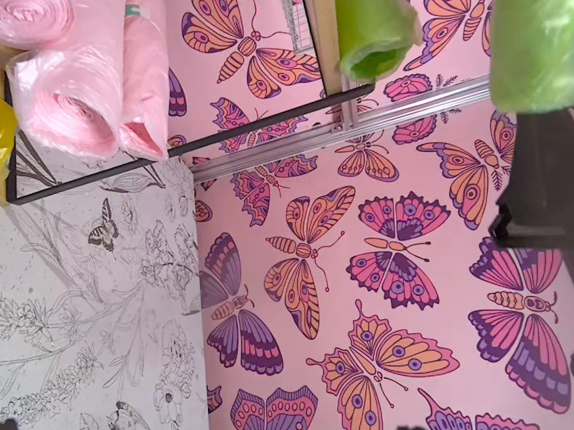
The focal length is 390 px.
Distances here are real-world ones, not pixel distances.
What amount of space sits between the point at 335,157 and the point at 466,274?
1.189 feet

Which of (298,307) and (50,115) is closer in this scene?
(50,115)

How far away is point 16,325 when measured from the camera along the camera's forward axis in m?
0.348

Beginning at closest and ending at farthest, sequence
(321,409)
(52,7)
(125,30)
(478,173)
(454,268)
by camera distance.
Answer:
(52,7) → (125,30) → (321,409) → (454,268) → (478,173)

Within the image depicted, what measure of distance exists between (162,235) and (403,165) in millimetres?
554

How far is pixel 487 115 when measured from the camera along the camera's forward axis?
952mm

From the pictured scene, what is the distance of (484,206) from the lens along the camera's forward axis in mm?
879

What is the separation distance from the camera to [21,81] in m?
0.167

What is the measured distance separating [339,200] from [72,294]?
637 mm

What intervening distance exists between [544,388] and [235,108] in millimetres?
739

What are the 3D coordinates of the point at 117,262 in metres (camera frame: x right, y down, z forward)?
(-0.258, 0.067, 0.557)

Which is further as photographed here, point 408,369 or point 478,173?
point 478,173

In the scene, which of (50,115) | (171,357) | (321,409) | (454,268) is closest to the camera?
(50,115)

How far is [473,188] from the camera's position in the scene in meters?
0.896

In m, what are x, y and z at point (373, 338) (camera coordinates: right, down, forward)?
(0.158, 0.229, 0.820)

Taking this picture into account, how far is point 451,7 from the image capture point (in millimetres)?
798

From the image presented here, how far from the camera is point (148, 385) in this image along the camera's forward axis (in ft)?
1.857

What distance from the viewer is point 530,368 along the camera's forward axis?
0.756 metres

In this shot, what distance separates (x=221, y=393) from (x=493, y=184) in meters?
0.688

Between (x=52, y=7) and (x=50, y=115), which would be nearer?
(x=52, y=7)

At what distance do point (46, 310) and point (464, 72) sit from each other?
3.063ft

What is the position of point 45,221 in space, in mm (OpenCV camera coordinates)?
(-286, 7, 421)

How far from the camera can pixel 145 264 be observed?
64.3 cm
